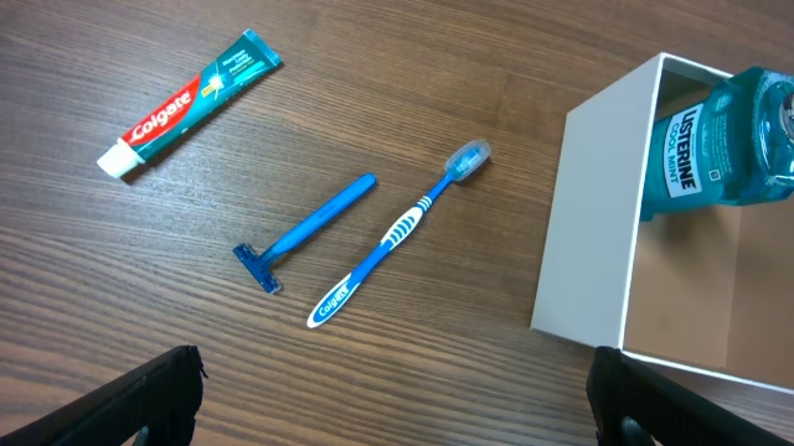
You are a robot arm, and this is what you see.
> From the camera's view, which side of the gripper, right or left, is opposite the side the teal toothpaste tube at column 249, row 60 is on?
Right.
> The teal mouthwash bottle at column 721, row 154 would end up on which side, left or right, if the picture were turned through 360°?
Right.
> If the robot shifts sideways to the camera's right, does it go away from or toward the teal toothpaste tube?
Away from.
